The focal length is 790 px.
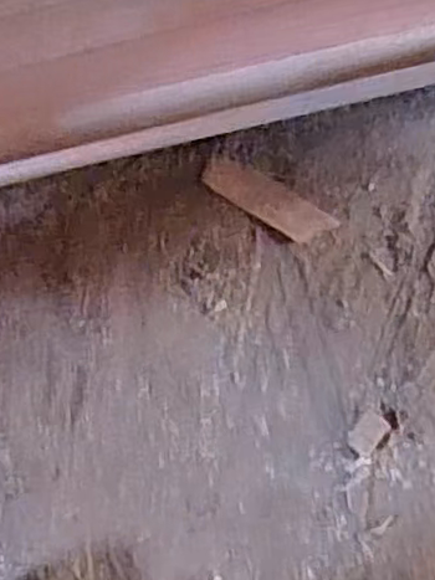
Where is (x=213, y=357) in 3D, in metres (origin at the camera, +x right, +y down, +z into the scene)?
(-0.003, 0.047, 0.563)

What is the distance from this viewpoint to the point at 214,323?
0.562 m

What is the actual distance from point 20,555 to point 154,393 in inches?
5.76

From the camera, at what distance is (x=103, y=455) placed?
563 mm

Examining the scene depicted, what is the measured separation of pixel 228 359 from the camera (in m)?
0.562

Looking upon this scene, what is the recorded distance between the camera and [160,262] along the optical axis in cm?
55.9

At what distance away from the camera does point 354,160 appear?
1.819ft

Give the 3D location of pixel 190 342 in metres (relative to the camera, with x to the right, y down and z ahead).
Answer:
(-0.019, 0.036, 0.563)

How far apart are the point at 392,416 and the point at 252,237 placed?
0.513ft

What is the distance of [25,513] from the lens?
1.853ft

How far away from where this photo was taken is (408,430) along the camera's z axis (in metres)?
0.550

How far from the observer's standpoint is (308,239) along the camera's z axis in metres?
0.557

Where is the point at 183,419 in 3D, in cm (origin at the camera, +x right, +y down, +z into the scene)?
(-2.4, 9.0, 56.3)

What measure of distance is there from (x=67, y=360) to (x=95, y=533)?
12.1 centimetres

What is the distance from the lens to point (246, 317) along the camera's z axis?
562 millimetres

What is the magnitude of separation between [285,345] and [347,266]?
0.232 feet

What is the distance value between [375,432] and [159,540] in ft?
0.547

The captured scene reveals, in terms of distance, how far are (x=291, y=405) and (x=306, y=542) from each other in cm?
9.3
